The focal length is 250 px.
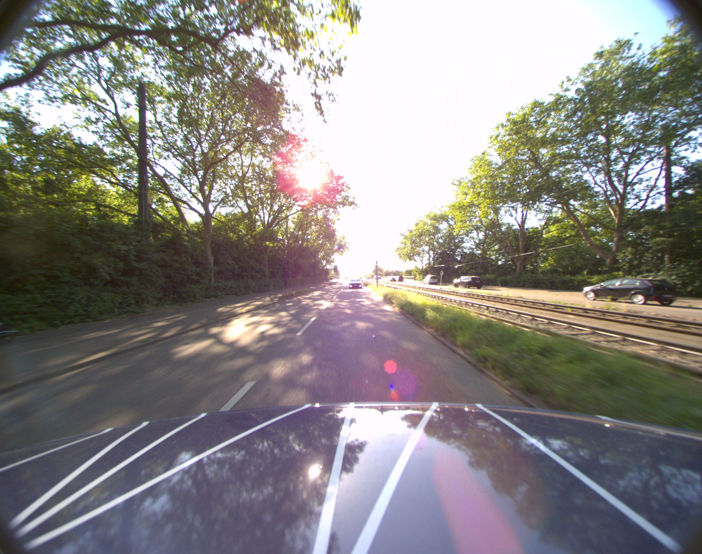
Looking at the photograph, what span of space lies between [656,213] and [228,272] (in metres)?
32.3

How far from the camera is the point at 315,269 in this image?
183 ft

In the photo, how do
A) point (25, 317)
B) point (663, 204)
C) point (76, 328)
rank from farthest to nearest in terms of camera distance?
point (663, 204) → point (76, 328) → point (25, 317)

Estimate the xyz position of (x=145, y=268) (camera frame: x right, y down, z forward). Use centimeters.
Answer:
(-997, -55, 1187)

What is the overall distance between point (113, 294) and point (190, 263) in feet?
14.7

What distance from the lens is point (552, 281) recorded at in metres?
26.1

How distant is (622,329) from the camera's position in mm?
6439

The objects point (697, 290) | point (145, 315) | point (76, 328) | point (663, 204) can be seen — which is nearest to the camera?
point (76, 328)

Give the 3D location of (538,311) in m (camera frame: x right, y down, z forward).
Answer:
(7.56, 1.28, 10.03)

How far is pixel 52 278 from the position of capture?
7.88 meters

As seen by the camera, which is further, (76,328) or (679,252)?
(679,252)

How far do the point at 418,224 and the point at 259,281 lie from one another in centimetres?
4618

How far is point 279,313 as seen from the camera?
40.1 ft

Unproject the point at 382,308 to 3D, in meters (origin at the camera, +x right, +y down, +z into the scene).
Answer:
(1.57, 1.47, 12.74)

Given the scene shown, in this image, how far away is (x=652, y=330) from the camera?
6.22m

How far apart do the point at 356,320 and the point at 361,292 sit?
16.2 meters

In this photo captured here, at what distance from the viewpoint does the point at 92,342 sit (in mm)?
6599

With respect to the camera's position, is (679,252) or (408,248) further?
(408,248)

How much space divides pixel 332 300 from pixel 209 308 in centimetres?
767

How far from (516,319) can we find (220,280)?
1844 centimetres

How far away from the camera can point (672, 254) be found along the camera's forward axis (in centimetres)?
1667

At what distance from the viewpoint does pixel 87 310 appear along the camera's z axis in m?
8.86

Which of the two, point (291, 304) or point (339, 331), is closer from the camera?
point (339, 331)
